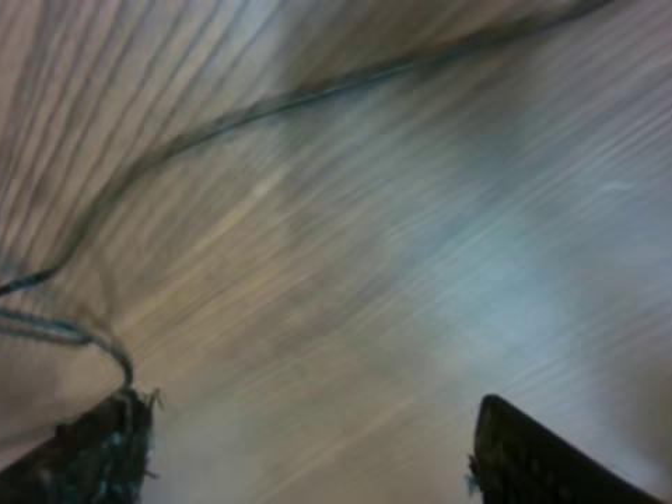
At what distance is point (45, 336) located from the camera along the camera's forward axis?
293 millimetres

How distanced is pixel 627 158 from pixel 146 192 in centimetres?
22.3

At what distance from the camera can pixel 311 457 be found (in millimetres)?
332

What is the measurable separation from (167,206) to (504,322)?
7.45 inches

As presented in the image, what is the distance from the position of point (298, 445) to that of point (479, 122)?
253 mm

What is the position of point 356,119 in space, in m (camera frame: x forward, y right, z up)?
(0.198, 0.009, 0.058)

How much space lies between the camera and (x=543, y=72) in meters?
0.181

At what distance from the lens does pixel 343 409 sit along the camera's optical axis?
301mm

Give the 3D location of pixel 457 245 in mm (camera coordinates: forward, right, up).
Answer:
(227, 60, 3)

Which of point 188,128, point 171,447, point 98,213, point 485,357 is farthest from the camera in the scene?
point 171,447

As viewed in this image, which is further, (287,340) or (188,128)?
(287,340)

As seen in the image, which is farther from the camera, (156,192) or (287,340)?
(287,340)

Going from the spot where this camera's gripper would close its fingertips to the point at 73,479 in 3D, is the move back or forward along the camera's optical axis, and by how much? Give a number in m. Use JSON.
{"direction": "back", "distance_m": 0.032}

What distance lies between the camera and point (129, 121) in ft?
0.681

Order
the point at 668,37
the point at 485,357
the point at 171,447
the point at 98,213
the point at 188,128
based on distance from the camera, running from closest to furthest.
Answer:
the point at 668,37, the point at 188,128, the point at 98,213, the point at 485,357, the point at 171,447

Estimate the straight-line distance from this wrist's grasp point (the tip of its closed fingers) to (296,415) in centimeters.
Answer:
22.9

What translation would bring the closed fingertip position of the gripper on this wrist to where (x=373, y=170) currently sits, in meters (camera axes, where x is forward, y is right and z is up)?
(0.114, 0.021, 0.072)

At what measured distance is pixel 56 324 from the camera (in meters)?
0.286

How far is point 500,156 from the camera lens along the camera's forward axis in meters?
0.201

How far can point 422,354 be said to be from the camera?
26.8 cm

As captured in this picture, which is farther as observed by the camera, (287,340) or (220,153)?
(287,340)

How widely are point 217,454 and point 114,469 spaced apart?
11.76 inches

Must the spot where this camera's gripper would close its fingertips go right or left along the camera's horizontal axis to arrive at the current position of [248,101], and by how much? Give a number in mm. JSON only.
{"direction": "left", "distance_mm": 35}

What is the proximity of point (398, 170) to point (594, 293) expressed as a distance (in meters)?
0.120

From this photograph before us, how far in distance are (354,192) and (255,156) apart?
50mm

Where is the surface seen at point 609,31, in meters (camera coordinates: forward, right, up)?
(0.171, 0.102, 0.082)

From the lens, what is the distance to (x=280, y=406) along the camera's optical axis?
30.6 centimetres
